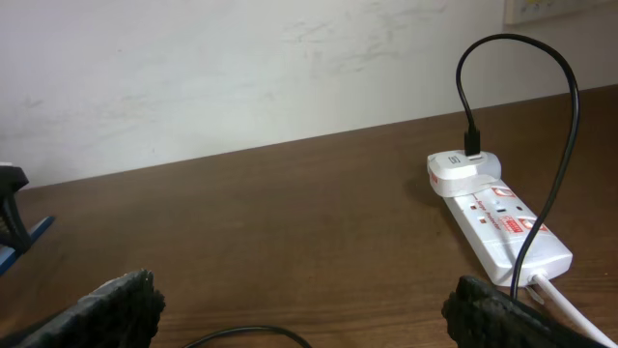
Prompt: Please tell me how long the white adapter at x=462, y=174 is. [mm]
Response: 72 millimeters

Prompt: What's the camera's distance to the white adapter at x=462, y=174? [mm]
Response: 331 millimeters

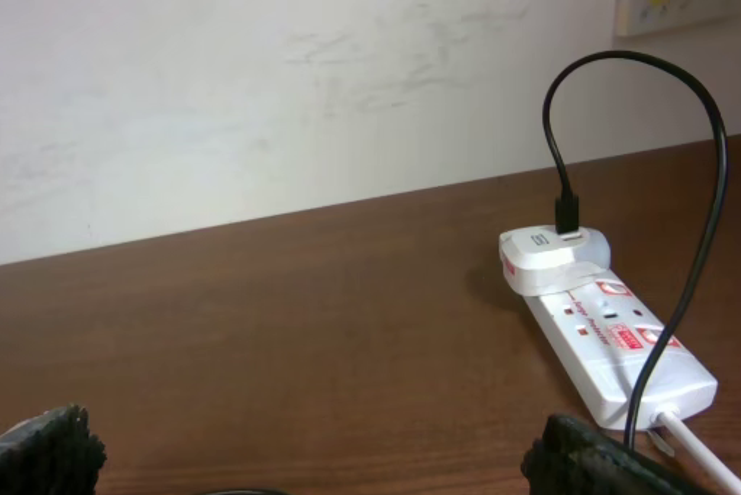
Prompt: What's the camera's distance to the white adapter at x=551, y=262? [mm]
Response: 331 millimeters

